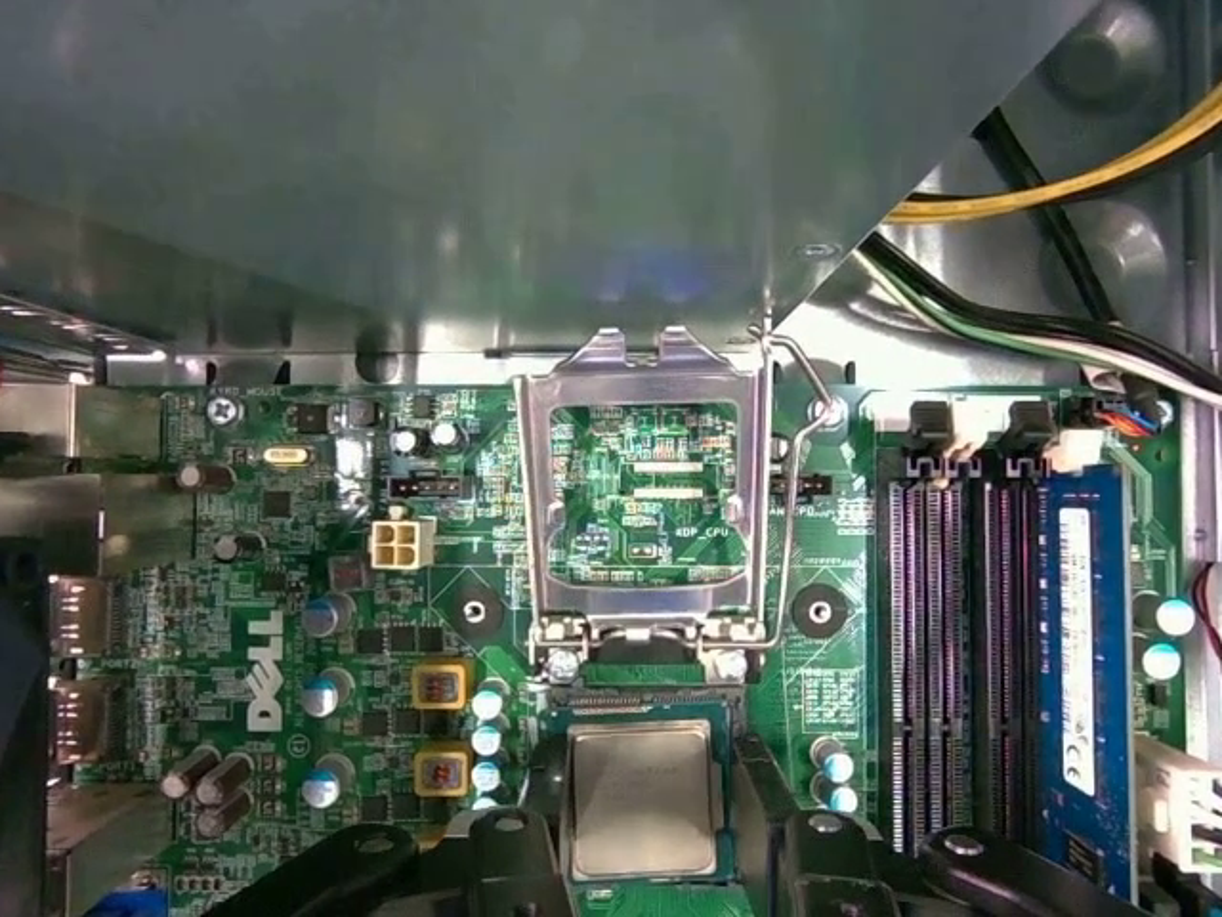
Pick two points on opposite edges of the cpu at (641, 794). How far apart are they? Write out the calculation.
Real size ~ 3.3 cm
Edges: (640, 722), (643, 879)
Apparent size = sqrt((643 - 640)**2 + (879 - 722)**2) = 157 px
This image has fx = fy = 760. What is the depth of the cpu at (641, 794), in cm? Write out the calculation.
Distance from the camera = focal length * real size / apparent size = 760 * 3.3 / 157 = 16.0 cm
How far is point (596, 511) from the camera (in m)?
0.167
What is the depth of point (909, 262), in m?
0.155
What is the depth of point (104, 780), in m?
0.164
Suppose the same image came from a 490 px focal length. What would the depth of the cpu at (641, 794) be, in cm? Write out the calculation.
Distance from the camera = focal length * real size / apparent size = 490 * 3.3 / 157 = 10.3 cm
